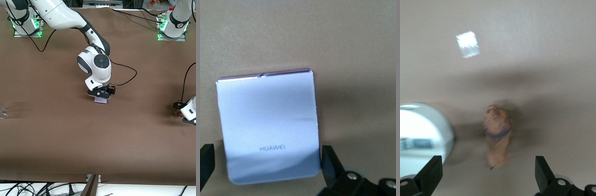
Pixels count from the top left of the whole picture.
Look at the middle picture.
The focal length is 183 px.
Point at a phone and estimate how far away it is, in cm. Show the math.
Position in the image: (267, 125)
Edges: (263, 74), (275, 181)
Apparent size = sqrt((275 - 263)^2 + (181 - 74)^2) = 108 px
Actual size: about 8.6 cm
Distance = focal length * actual size / apparent size = 183 * 8.6 / 108 = 14.6 cm
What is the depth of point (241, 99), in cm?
14.2
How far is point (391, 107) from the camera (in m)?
0.152
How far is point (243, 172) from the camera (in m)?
0.146
